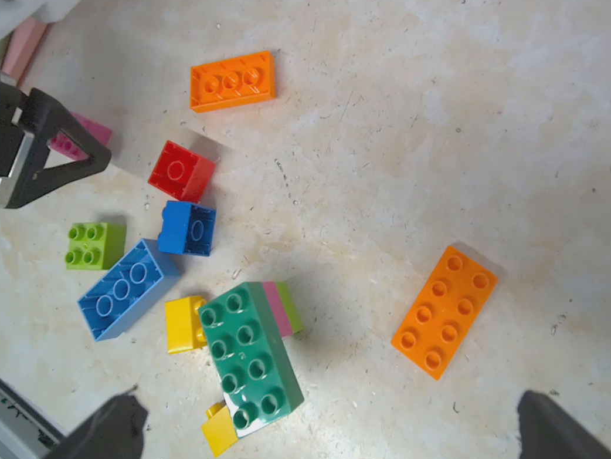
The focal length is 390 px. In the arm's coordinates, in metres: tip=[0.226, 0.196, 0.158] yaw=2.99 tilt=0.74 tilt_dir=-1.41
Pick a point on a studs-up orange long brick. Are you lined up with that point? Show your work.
Studs-up orange long brick: pixel (444, 311)
Spot straight below the gripper: (397, 332)
Gap right in the picture ≈ 0.026 m
Gap up in the picture ≈ 0.011 m
Picture right, in the arm's axes = (cos(yaw), sin(yaw)) = (cos(2.99), sin(2.99)) = (-0.989, 0.151)
Picture up, in the arm's axes = (-sin(yaw), cos(yaw)) = (-0.151, -0.989)
Move = gap right × picture right + gap up × picture up = 0.026 × (-0.989, 0.151) + 0.011 × (-0.151, -0.989) = (-0.027, -0.007) m
Goal = tip + move = (0.226, 0.196) + (-0.027, -0.007) = (0.199, 0.189) m
Distance to move = √((-0.027)² + (-0.007)²) = 0.028 m
Lined up (within 0.02 m)? 0.028 ≥ 0.02, so no
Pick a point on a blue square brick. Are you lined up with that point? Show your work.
Blue square brick: pixel (188, 228)
Spot straight below the gripper: (397, 332)
Gap right in the picture ≈ -0.132 m
Gap up in the picture ≈ 0.057 m
Picture right, in the arm's axes = (cos(yaw), sin(yaw)) = (cos(2.99), sin(2.99)) = (-0.989, 0.151)
Picture up, in the arm's axes = (-sin(yaw), cos(yaw)) = (-0.151, -0.989)
Move = gap right × picture right + gap up × picture up = -0.132 × (-0.989, 0.151) + 0.057 × (-0.151, -0.989) = (0.122, -0.076) m
Goal = tip + move = (0.226, 0.196) + (0.122, -0.076) = (0.348, 0.120) m
Distance to move = √(0.122² + (-0.076)²) = 0.144 m
Lined up (within 0.02 m)? 0.144 ≥ 0.02, so no
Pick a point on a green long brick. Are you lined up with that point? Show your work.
Green long brick: pixel (250, 347)
Spot straight below the gripper: (397, 332)
Gap right in the picture ≈ -0.069 m
Gap up in the picture ≈ -0.004 m
Picture right, in the arm's axes = (cos(yaw), sin(yaw)) = (cos(2.99), sin(2.99)) = (-0.989, 0.151)
Picture up, in the arm's axes = (-sin(yaw), cos(yaw)) = (-0.151, -0.989)
Move = gap right × picture right + gap up × picture up = -0.069 × (-0.989, 0.151) + (-0.004) × (-0.151, -0.989) = (0.069, -0.006) m
Goal = tip + move = (0.226, 0.196) + (0.069, -0.006) = (0.295, 0.190) m
Distance to move = √(0.069² + (-0.006)²) = 0.069 m
Lined up (within 0.02 m)? 0.069 ≥ 0.02, so no
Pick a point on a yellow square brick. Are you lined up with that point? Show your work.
Yellow square brick: pixel (184, 323)
Spot straight below the gripper: (397, 332)
Gap right in the picture ≈ -0.137 m
Gap up in the picture ≈ 0.001 m
Picture right, in the arm's axes = (cos(yaw), sin(yaw)) = (cos(2.99), sin(2.99)) = (-0.989, 0.151)
Picture up, in the arm's axes = (-sin(yaw), cos(yaw)) = (-0.151, -0.989)
Move = gap right × picture right + gap up × picture up = -0.137 × (-0.989, 0.151) + 0.001 × (-0.151, -0.989) = (0.135, -0.022) m
Goal = tip + move = (0.226, 0.196) + (0.135, -0.022) = (0.361, 0.174) m
Distance to move = √(0.135² + (-0.022)²) = 0.137 m
Lined up (within 0.02 m)? 0.137 ≥ 0.02, so no
